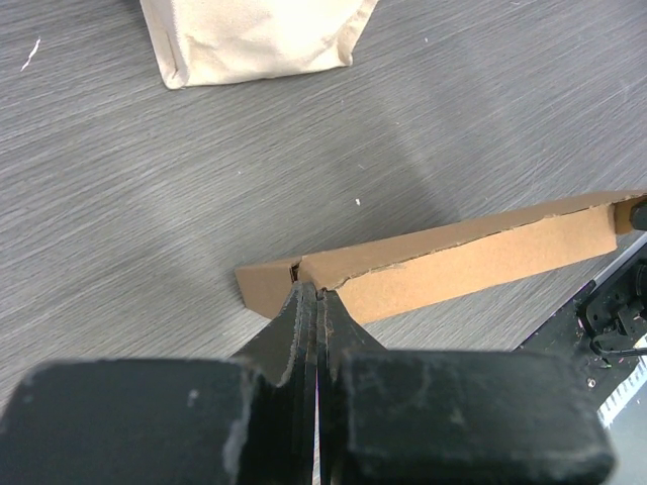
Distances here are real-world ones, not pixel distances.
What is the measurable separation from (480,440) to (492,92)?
0.421m

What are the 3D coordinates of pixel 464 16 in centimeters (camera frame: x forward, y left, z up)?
(38.3, -13.7, 22.2)

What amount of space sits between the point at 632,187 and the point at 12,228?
584 millimetres

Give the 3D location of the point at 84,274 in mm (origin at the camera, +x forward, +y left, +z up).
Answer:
(247, 150, -19)

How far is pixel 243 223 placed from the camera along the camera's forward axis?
0.937ft

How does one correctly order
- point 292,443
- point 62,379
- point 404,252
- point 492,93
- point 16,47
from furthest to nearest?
point 492,93, point 16,47, point 404,252, point 292,443, point 62,379

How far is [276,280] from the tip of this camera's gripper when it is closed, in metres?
0.049

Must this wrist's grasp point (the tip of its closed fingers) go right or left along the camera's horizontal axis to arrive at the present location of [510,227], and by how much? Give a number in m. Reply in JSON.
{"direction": "right", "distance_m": 0.094}

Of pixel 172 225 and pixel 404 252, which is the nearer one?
pixel 404 252

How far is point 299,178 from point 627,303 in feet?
1.218

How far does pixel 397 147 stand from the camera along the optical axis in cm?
34.0

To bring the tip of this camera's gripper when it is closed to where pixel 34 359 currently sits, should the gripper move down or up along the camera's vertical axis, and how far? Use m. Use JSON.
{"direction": "down", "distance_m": 0.050}

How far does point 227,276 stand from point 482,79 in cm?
30.6

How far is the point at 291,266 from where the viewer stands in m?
0.175

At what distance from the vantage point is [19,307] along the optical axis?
23.3 cm

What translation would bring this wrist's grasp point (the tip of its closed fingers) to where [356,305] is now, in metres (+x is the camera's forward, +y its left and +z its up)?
(0.009, -0.016, -0.006)

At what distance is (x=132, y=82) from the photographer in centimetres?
26.8

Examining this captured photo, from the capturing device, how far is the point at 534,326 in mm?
376

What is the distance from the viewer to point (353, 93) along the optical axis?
1.080ft

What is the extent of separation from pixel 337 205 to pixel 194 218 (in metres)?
0.108

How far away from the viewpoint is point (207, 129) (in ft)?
0.929

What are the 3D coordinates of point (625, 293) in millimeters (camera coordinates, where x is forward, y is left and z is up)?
(414, -317, -52)

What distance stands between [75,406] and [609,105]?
57.0 cm

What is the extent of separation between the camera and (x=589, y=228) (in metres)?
0.217

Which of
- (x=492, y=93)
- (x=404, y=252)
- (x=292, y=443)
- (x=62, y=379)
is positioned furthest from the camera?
(x=492, y=93)

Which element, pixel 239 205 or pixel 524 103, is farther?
pixel 524 103

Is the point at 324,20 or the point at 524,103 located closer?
the point at 324,20
